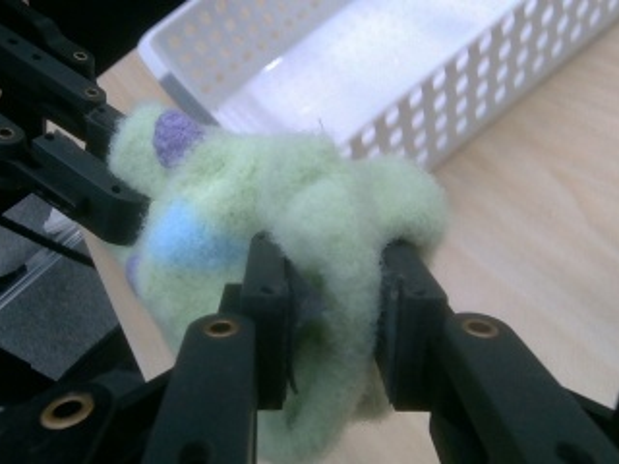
1. How much distance separates the camera from pixel [184, 302] (cm)?
9.5
2. Does pixel [293, 405] or pixel [563, 178] sit farther from the camera?
pixel [563, 178]
3. I'd like to know the distance between pixel [60, 263] and pixel [411, 232]. Measure in cm.
143.2
4. how far pixel [563, 178] from pixel [184, 302]
Measure in cm.
22.6
5. Between pixel [60, 263] and pixel [411, 232], which is nearer the lens?
pixel [411, 232]
6. Quick one: depth of pixel [8, 360] (cm)?
47.5
